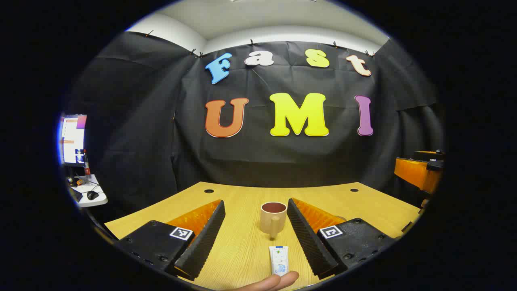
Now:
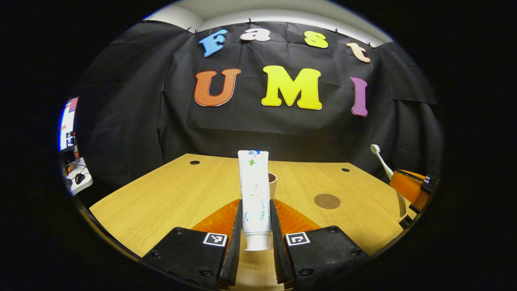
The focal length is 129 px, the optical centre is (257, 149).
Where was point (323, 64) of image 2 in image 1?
[326, 86]
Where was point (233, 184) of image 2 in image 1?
[246, 210]
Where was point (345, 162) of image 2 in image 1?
[354, 182]
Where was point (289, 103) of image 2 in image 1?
[297, 132]
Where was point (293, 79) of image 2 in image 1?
[299, 106]
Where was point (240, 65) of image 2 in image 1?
[247, 93]
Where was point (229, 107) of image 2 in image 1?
[239, 138]
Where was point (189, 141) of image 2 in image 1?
[202, 171]
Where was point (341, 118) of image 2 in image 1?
[348, 141]
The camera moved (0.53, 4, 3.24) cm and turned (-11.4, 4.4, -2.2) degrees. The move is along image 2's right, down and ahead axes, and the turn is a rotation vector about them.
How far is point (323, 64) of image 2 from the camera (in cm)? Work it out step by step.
Same point in image 1: (326, 86)
Lens distortion: too large to triangulate
Depth ≈ 56.4 cm
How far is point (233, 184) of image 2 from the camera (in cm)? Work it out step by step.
Same point in image 1: (246, 210)
Lens distortion: too large to triangulate
Depth ≈ 42.2 cm
